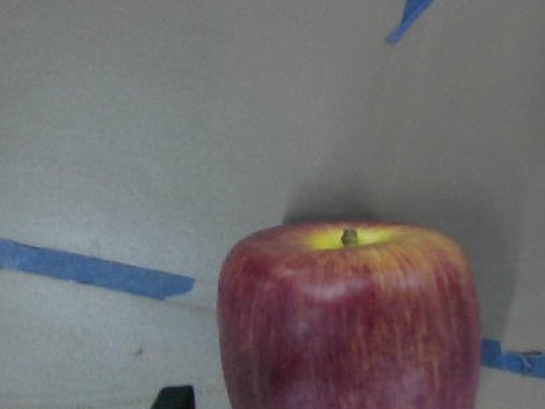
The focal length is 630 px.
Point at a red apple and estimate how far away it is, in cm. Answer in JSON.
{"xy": [350, 338], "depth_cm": 14.5}
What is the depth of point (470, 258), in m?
0.22
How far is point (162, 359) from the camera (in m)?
0.22
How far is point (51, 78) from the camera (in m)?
0.22
